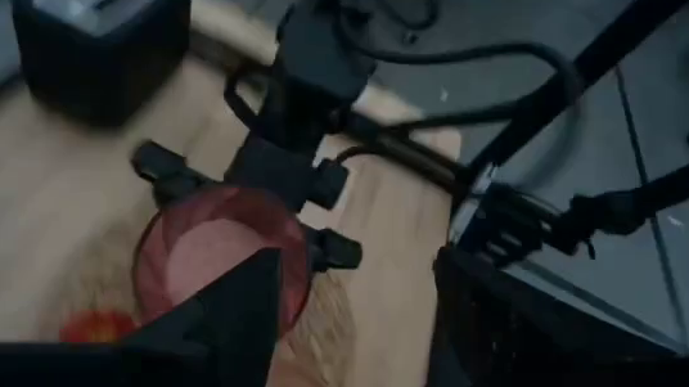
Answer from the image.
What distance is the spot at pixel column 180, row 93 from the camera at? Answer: Roughly 0.70 m from the viewpoint.
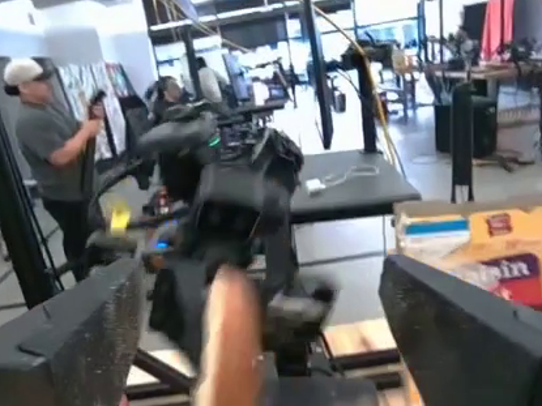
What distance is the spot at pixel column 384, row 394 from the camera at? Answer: Roughly 0.70 m from the viewpoint.
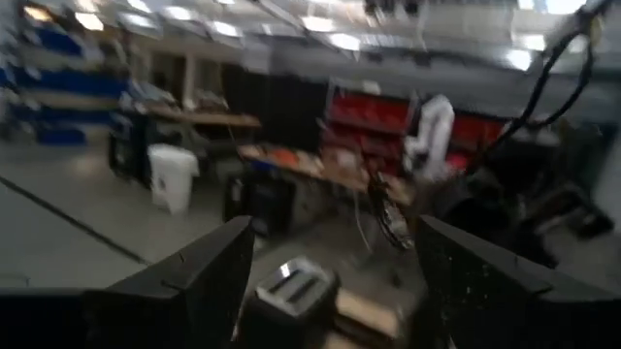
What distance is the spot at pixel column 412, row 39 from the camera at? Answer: Roughly 3.85 m from the viewpoint.
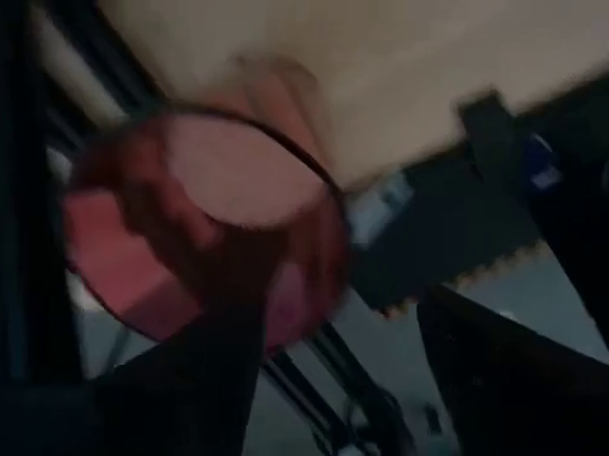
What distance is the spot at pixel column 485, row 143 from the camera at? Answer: Roughly 0.26 m from the viewpoint.
